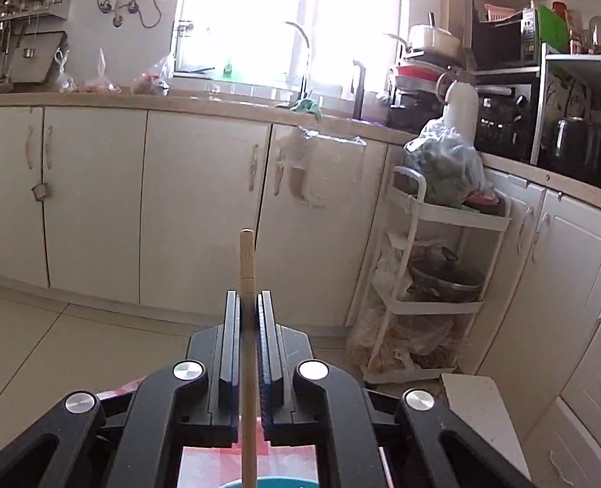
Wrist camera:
So which is further, the point at x=83, y=299 or the point at x=410, y=394?

The point at x=83, y=299

Tell me the distance from the camera to the point at x=45, y=280.

About 103.1 centimetres

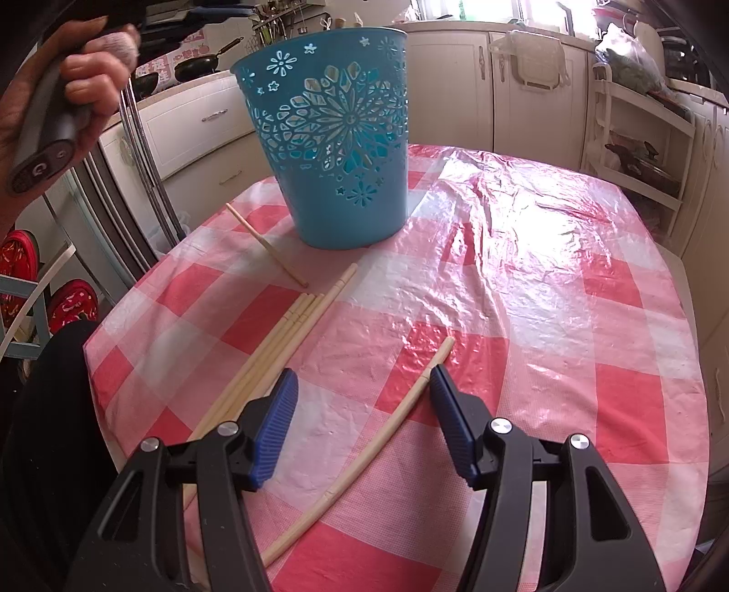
So which is further, the point at x=482, y=165 or the point at x=131, y=233?

The point at x=131, y=233

Tell me the distance from the camera to the point at x=174, y=183.

About 88.5 centimetres

